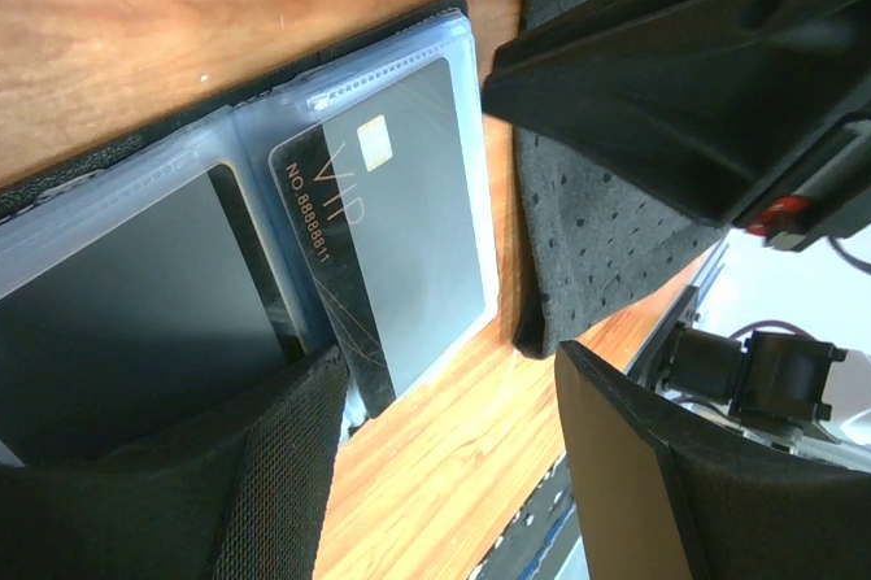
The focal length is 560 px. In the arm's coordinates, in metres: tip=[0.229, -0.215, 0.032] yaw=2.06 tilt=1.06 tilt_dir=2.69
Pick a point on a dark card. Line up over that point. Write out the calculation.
Dark card: pixel (99, 306)
Where the gripper would land: (408, 330)
Offset right in the picture ≈ -0.075 m
Offset up in the picture ≈ 0.031 m
Picture right, in the arm's axes = (cos(yaw), sin(yaw)) = (cos(2.06), sin(2.06)) = (-0.470, 0.883)
Picture up, in the arm's axes = (-sin(yaw), cos(yaw)) = (-0.883, -0.470)
Move = offset right × picture right + offset up × picture up = -0.075 × (-0.470, 0.883) + 0.031 × (-0.883, -0.470) = (0.008, -0.081) m
Goal = tip + move = (0.229, -0.215) + (0.008, -0.081) = (0.237, -0.296) m
Length of the move = √(0.008² + (-0.081)²) = 0.081 m
Lined up already (within 0.02 m)? 0.081 ≥ 0.02, so no
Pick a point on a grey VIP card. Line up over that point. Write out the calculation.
Grey VIP card: pixel (410, 218)
Where the gripper would land: (408, 330)
Offset right in the picture ≈ -0.001 m
Offset up in the picture ≈ 0.032 m
Picture right, in the arm's axes = (cos(yaw), sin(yaw)) = (cos(2.06), sin(2.06)) = (-0.470, 0.883)
Picture up, in the arm's axes = (-sin(yaw), cos(yaw)) = (-0.883, -0.470)
Move = offset right × picture right + offset up × picture up = -0.001 × (-0.470, 0.883) + 0.032 × (-0.883, -0.470) = (-0.028, -0.016) m
Goal = tip + move = (0.229, -0.215) + (-0.028, -0.016) = (0.201, -0.231) m
Length of the move = √((-0.028)² + (-0.016)²) = 0.032 m
Lined up already (within 0.02 m)? 0.032 ≥ 0.02, so no
